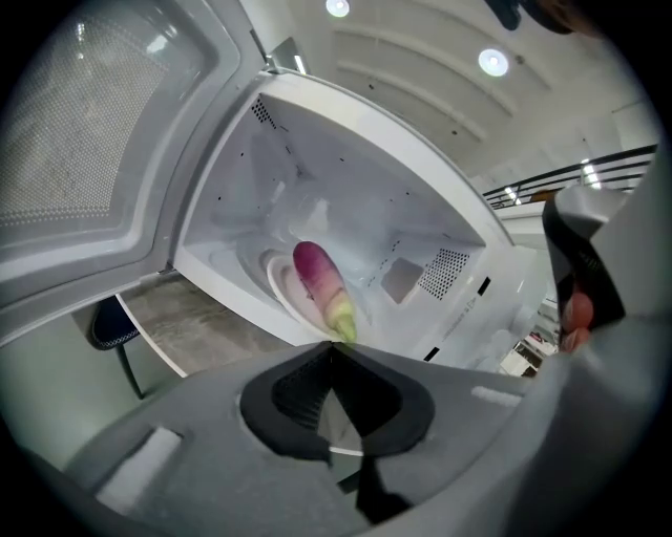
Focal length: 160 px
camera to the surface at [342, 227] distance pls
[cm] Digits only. 38.5
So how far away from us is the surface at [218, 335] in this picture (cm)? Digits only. 12.4
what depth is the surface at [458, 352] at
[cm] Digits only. 14.7
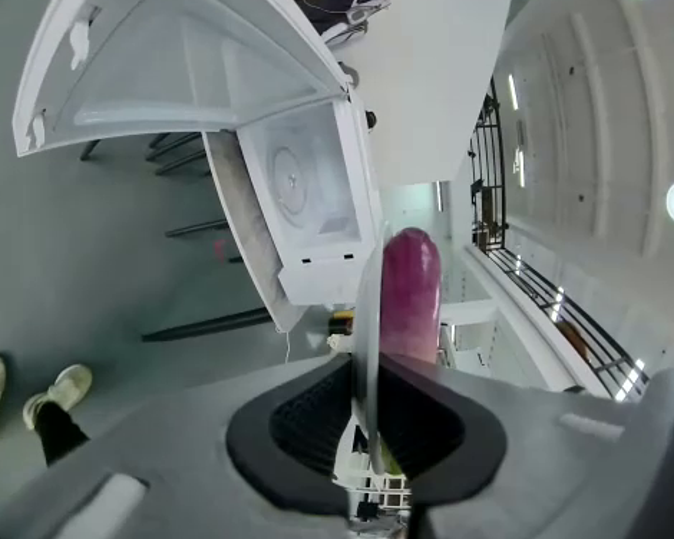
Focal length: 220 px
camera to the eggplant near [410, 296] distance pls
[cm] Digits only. 12.9
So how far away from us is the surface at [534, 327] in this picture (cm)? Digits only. 196.8
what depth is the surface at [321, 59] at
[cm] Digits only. 18.1
